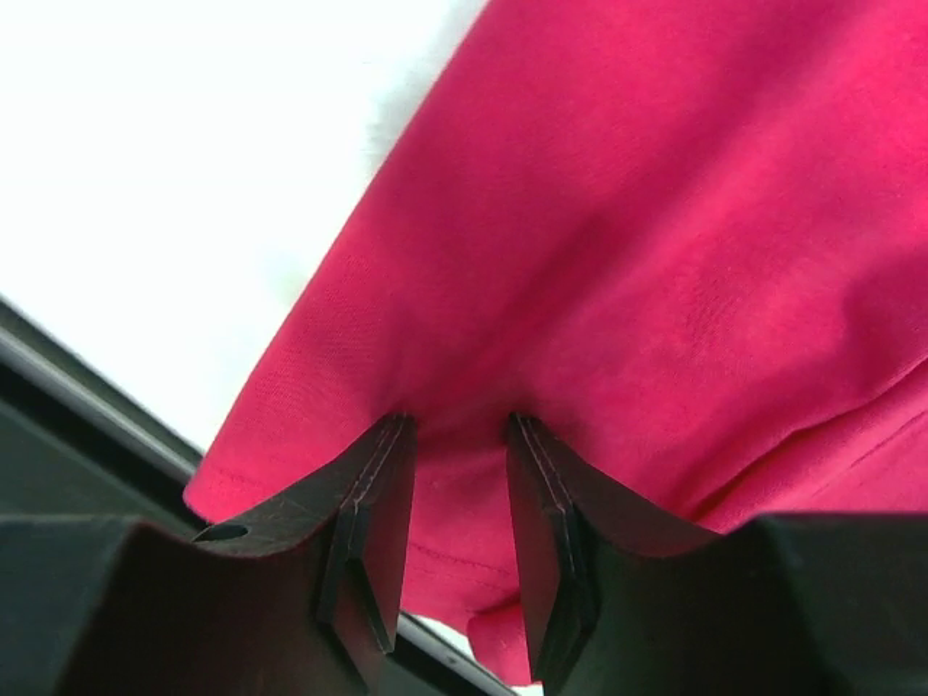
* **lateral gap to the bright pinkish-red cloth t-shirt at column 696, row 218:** Right by 2.0 inches
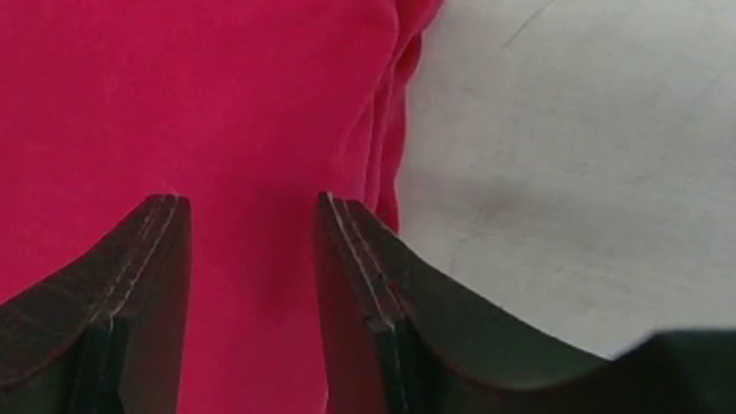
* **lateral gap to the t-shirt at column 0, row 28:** Left by 2.5 inches
